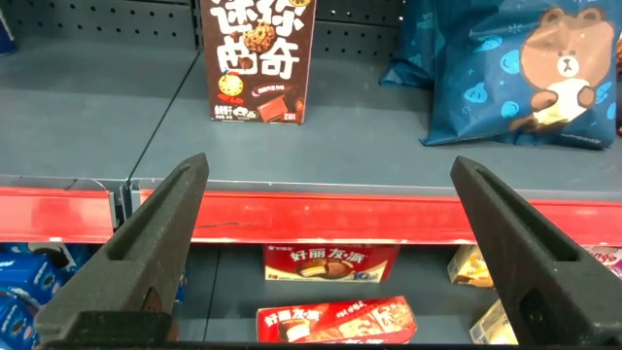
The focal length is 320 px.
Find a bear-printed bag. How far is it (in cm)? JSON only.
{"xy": [526, 87], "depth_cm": 28.1}
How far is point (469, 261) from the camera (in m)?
0.649
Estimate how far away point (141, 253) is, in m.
0.077
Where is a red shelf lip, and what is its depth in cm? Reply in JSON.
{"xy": [46, 214], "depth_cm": 22.6}
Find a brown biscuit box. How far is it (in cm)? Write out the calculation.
Position in the image: (258, 30)
Endpoints: (206, 62), (308, 62)
Apparent size = 308 − 206 = 102 px
True size ≈ 8.9 cm
Distance from the camera = focal length × true size / apparent size = 320 × 8.9 / 102 = 27.9 cm
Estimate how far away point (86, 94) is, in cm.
32.5
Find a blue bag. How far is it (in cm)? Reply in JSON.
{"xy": [411, 68], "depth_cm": 42.2}
